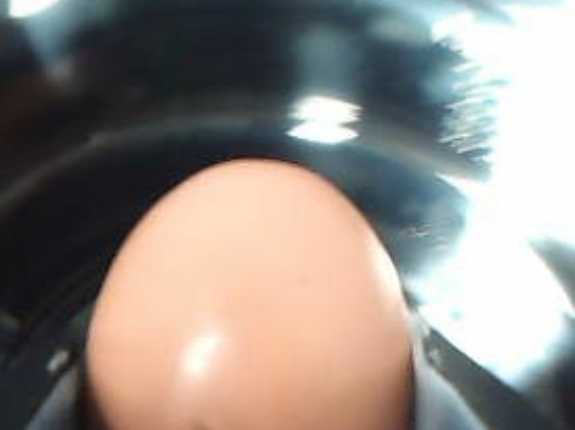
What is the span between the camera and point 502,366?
219mm

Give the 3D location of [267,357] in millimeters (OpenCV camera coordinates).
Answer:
(-2, 15, 103)

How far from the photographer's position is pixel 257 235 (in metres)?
0.11

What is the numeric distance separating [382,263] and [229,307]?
26mm

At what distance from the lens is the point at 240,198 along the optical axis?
11.8 centimetres

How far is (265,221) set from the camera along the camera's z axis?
11.5 cm

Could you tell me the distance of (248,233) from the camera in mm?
113

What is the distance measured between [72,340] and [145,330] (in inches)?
0.71

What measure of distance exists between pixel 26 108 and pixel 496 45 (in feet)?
0.36

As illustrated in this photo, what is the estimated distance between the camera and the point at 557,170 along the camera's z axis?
0.651 feet

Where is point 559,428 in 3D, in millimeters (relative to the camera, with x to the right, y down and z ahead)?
(29, 23, 103)

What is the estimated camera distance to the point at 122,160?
9.40 inches

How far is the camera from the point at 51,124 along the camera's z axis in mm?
230

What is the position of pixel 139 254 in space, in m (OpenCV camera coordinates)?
(-0.018, 0.005, 0.116)

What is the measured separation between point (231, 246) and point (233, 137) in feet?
0.40

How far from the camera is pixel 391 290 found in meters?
0.12
